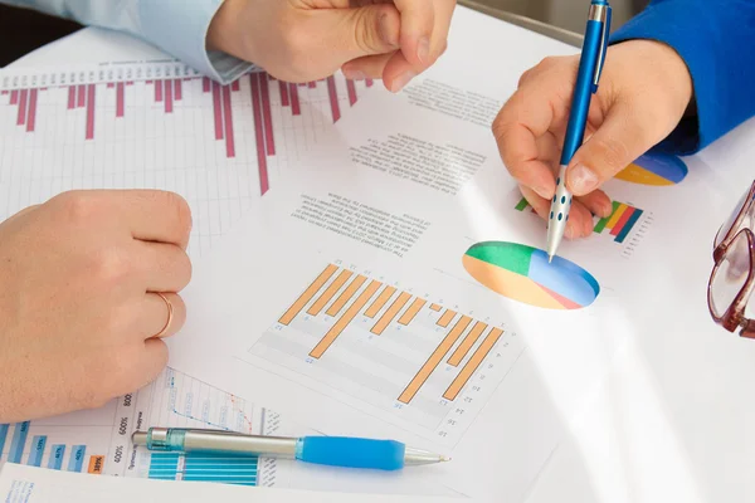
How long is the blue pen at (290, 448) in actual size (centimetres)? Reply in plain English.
14.2 cm, roughly.

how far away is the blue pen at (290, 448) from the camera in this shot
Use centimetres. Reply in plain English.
Roughly 59.2 cm from the viewpoint.

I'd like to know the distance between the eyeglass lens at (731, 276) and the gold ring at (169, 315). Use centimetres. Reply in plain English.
It's about 26.7 cm.

